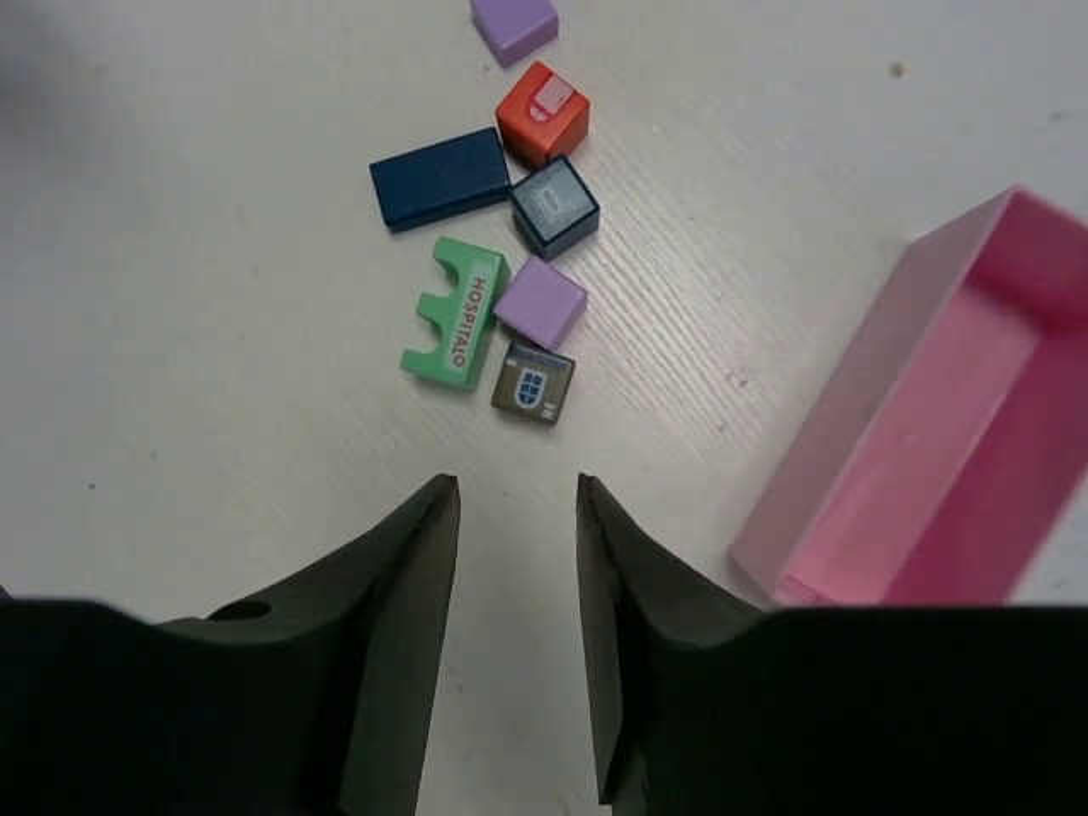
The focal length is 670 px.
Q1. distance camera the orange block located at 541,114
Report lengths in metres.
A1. 0.279 m

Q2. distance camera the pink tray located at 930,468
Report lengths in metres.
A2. 0.297 m

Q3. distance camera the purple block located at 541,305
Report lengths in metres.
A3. 0.279 m

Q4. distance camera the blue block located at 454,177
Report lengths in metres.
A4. 0.296 m

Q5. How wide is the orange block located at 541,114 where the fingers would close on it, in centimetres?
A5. 3.6 cm

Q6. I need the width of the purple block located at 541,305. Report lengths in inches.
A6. 1.2 in

